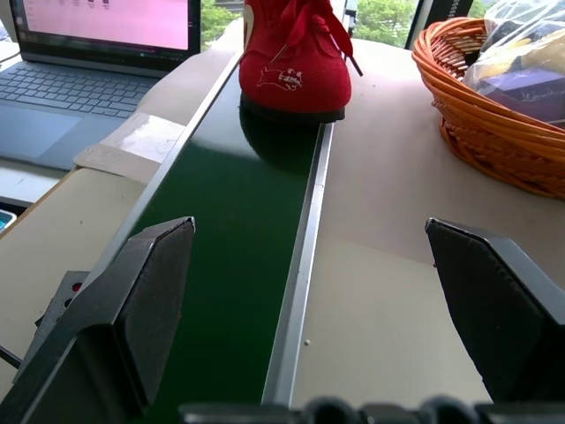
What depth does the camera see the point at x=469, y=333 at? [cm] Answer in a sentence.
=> The range from the camera to the point at x=469, y=333 is 8.2 cm.
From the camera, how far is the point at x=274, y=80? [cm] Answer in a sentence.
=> The range from the camera to the point at x=274, y=80 is 26.4 cm.
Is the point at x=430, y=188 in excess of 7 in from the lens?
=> yes
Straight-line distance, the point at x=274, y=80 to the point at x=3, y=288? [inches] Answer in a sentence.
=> The real-world distance between the point at x=274, y=80 and the point at x=3, y=288 is approximately 8.9 in.
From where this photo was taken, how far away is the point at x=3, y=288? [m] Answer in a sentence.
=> From the lens, the point at x=3, y=288 is about 0.206 m away.
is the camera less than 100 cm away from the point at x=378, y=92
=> yes
